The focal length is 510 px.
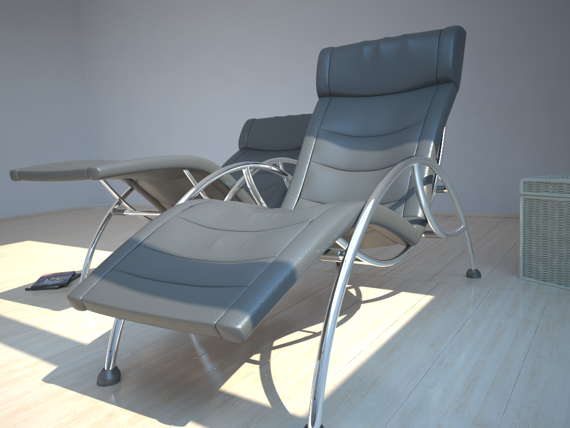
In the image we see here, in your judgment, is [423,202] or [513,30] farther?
[513,30]

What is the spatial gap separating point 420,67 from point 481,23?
8.22 ft

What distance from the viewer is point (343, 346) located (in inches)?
72.6

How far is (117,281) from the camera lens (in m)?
1.43

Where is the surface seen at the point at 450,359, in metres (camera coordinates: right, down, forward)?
(0.55, 0.48, 1.69)

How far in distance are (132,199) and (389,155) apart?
5546mm

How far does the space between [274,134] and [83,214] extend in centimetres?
404

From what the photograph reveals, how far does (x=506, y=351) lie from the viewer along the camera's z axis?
173 cm

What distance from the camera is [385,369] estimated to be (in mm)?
1645

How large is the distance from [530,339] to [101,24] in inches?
274

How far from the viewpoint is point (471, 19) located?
177 inches

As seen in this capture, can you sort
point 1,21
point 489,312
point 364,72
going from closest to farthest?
point 489,312, point 364,72, point 1,21

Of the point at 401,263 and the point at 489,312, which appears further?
the point at 401,263

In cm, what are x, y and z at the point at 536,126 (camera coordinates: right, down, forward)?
(214, -74, 434)

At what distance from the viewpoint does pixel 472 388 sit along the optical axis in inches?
58.7

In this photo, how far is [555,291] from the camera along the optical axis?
7.72ft

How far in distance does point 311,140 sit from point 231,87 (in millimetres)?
3722

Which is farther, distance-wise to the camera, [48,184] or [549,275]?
[48,184]

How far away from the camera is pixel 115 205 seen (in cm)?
284

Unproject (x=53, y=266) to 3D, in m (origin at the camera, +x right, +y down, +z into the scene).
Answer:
(-1.60, 0.36, 3.51)

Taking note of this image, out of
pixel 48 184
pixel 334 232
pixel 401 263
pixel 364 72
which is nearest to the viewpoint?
pixel 334 232

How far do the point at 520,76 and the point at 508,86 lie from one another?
0.38 feet

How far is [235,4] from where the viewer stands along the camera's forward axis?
19.0 ft
